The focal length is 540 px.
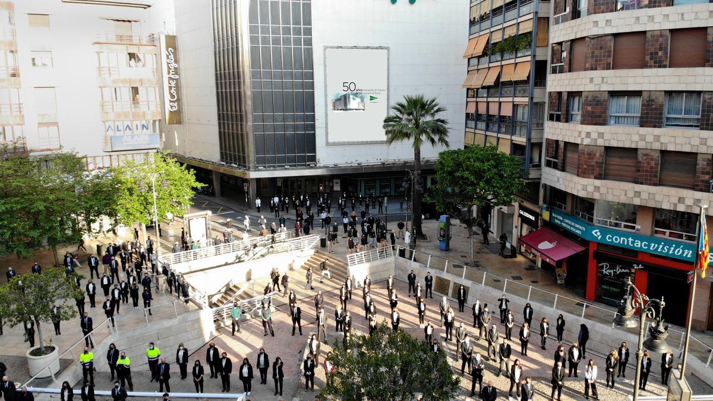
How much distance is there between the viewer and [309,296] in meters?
29.8

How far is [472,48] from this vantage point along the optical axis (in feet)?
132

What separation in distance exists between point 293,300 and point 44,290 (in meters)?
10.3

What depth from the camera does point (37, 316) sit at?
19.4 metres

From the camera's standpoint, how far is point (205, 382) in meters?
21.0

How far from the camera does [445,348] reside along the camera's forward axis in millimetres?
23062

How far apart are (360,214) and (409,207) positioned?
6.24m

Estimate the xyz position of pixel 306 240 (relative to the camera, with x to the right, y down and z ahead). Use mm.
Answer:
(-3259, 2622, 35031)

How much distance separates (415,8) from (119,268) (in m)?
37.4

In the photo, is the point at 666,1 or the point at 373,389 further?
the point at 666,1

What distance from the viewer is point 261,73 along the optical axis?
49969 mm

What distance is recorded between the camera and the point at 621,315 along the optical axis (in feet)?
40.8

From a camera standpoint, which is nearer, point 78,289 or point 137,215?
point 78,289

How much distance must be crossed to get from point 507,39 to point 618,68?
10191 millimetres

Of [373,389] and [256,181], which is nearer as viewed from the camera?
[373,389]

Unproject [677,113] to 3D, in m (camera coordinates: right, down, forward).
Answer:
(14.13, -3.85, 23.80)

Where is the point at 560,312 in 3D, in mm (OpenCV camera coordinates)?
(9431, 5177, 25016)

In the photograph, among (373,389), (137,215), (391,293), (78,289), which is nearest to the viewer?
(373,389)

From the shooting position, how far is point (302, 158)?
173ft

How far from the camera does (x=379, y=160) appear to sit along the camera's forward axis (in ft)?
180

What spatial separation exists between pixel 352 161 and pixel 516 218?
72.1ft

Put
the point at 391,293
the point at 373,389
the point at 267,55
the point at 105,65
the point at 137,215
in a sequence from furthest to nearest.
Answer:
the point at 267,55
the point at 105,65
the point at 137,215
the point at 391,293
the point at 373,389

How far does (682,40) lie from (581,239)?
1035cm
